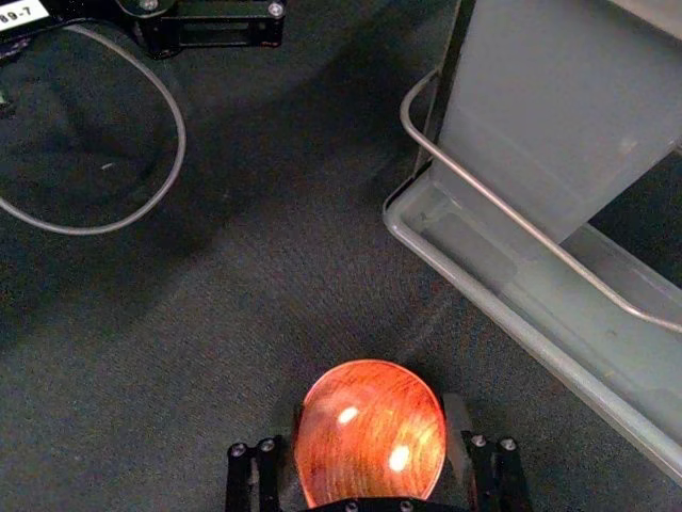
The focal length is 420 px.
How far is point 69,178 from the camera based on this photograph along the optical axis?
0.24m

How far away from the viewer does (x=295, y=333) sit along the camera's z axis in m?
0.21

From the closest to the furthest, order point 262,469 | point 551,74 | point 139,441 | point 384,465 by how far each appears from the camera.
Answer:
point 551,74 → point 262,469 → point 384,465 → point 139,441

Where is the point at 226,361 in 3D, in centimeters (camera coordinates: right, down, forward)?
(-5.6, 5.1, 20.6)

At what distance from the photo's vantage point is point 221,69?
10.29 inches

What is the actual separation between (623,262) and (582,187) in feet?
0.35

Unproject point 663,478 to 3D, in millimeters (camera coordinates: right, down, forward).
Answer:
(140, 96, 181)

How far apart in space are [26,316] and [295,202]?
15.2 cm

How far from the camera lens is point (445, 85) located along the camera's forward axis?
0.14 metres

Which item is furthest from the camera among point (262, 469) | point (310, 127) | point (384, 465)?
point (310, 127)

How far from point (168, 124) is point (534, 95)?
20.8 cm

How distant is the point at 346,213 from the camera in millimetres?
226

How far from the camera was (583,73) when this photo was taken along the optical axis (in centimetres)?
9.7

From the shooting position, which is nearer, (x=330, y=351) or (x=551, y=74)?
(x=551, y=74)

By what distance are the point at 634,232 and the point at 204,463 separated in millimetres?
239

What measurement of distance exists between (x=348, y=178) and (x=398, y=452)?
13.9 cm

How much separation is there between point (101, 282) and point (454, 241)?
7.26 inches

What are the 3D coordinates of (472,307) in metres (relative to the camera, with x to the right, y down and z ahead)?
(0.065, 0.025, 0.205)

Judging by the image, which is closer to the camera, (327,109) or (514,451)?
(514,451)

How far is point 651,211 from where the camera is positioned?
0.21 metres

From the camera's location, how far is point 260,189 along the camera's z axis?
232mm

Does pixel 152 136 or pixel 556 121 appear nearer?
pixel 556 121

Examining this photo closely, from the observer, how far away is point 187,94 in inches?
10.05
